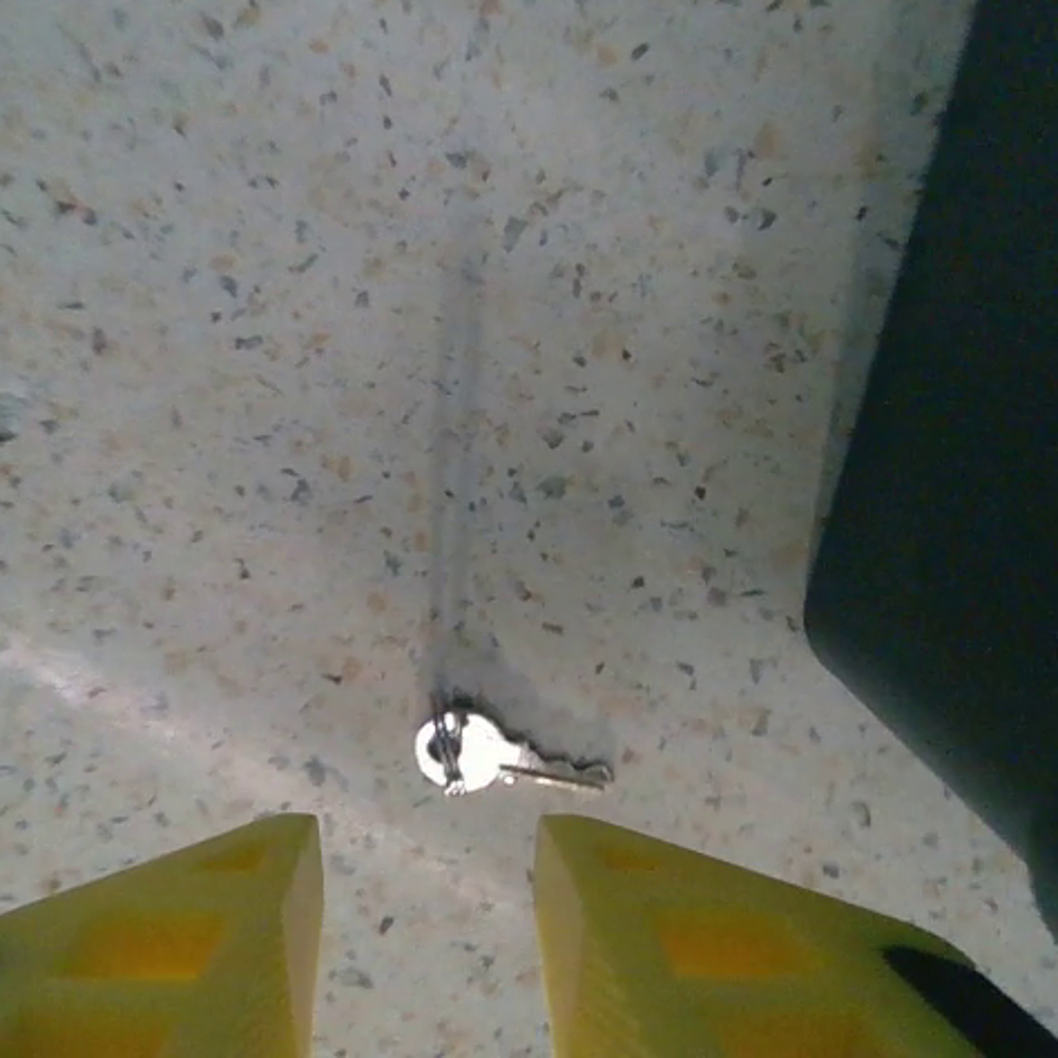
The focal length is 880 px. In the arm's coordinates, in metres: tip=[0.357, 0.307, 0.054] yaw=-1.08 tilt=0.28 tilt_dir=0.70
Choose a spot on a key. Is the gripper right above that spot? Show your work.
Key: at (467, 753)
Where the gripper would land: (441, 705)
Gap right in the picture ~ 0.005 m
Gap up in the picture ~ -0.008 m
Picture right, in the arm's axes = (cos(yaw), sin(yaw)) = (cos(-1.08), sin(-1.08)) = (0.471, -0.882)
Picture up, in the arm's axes = (-sin(yaw), cos(yaw)) = (0.882, 0.471)
Move = gap right * picture right + gap up * picture up = 0.005 * (0.471, -0.882) + (-0.008) * (0.882, 0.471) = (-0.005, -0.008) m
New position = tip + move = (0.357, 0.307) + (-0.005, -0.008) = (0.352, 0.299) m
Length of the move = sqrt((-0.005)**2 + (-0.008)**2) = 0.009 m
Lined up (within 0.02 m)? 0.009 < 0.02, so yes
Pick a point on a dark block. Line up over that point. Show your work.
Dark block: at (992, 478)
Where the gripper would land: (441, 705)
Gap right in the picture ~ 0.056 m
Gap up in the picture ~ 0.041 m
Picture right, in the arm's axes = (cos(yaw), sin(yaw)) = (cos(-1.08), sin(-1.08)) = (0.471, -0.882)
Picture up, in the arm's axes = (-sin(yaw), cos(yaw)) = (0.882, 0.471)
Move = gap right * picture right + gap up * picture up = 0.056 * (0.471, -0.882) + 0.041 * (0.882, 0.471) = (0.063, -0.030) m
New position = tip + move = (0.357, 0.307) + (0.063, -0.030) = (0.420, 0.277) m
Length of the move = sqrt(0.063**2 + (-0.030)**2) = 0.070 m
Lined up already (within 0.02 m)? 0.070 >= 0.02, so no
